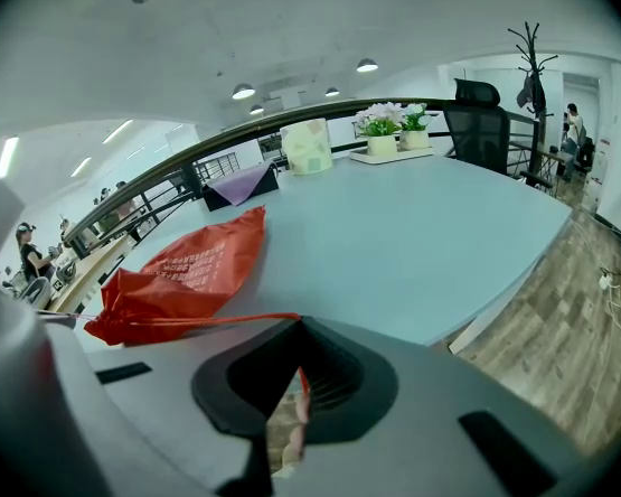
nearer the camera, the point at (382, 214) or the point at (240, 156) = point at (382, 214)
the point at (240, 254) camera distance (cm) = 20.6
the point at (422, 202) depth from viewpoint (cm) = 27.4
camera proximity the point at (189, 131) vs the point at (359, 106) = point at (359, 106)
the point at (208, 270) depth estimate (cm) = 19.2
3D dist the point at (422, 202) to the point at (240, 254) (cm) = 32.0
